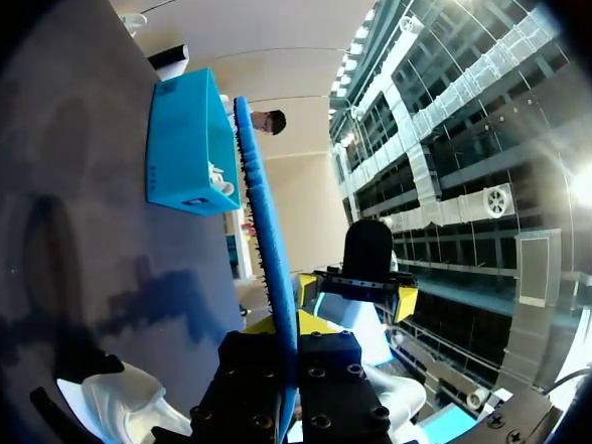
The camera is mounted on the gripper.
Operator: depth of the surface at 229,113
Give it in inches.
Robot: About 58 in.
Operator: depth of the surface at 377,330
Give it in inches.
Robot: About 65 in.
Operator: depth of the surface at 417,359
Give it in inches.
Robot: About 177 in.
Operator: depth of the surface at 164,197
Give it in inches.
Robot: About 14 in.
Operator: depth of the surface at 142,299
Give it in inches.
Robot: About 11 in.
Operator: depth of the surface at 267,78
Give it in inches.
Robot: About 69 in.
